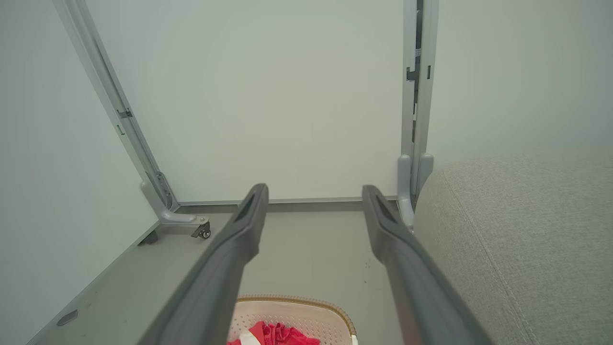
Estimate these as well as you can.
Tell me how far into the scene the surface at (526, 287) sits, measured from the camera. (in cm) No need to be exact. Answer: The range from the camera to the surface at (526, 287) is 23 centimeters.
how far apart the surface at (526, 287) and the surface at (83, 271)
(in cm) No need to be exact. Answer: The segment joining the surface at (526, 287) and the surface at (83, 271) has a length of 100 centimeters.
What's the depth to the surface at (469, 254), in cm? No need to be exact. Answer: The photo places the surface at (469, 254) at a depth of 31 centimeters.
Distance from camera to the surface at (339, 219) minus distance to the surface at (538, 271): what is it, in cm? No need to be exact. Answer: Seen from the camera, the surface at (339, 219) lies further off than the surface at (538, 271) by about 64 centimeters.
The surface at (538, 271) from the surface at (469, 254), distance, in cm? No need to be exact. Answer: The Euclidean distance from the surface at (538, 271) to the surface at (469, 254) measures 8 centimeters.
